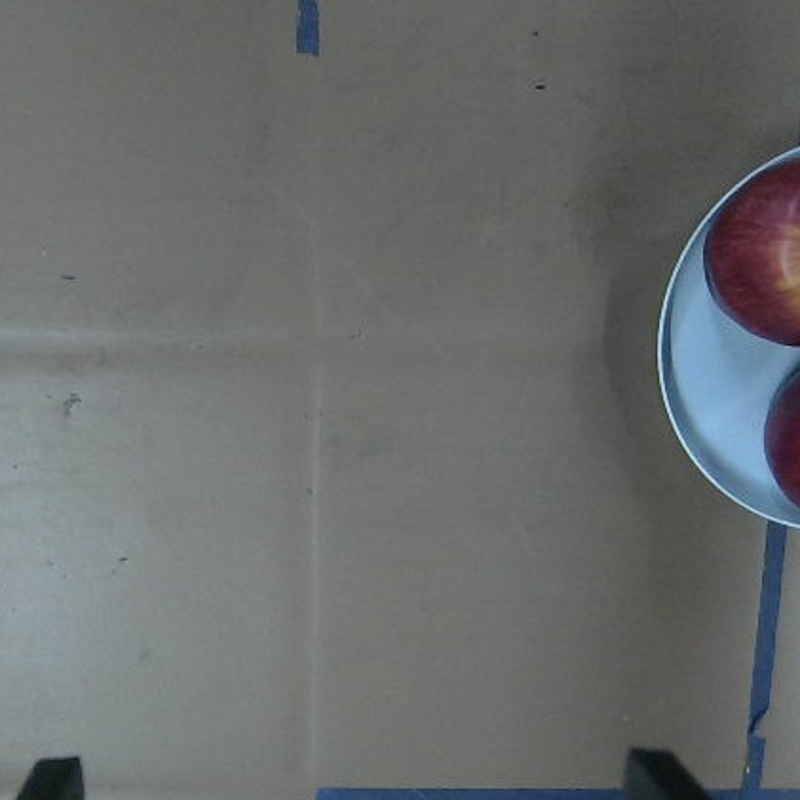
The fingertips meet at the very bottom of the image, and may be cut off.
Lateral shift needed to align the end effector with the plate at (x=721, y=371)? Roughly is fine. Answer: right by 20cm
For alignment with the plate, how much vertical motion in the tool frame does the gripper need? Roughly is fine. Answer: up by 7cm
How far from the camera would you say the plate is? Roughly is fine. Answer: 42cm
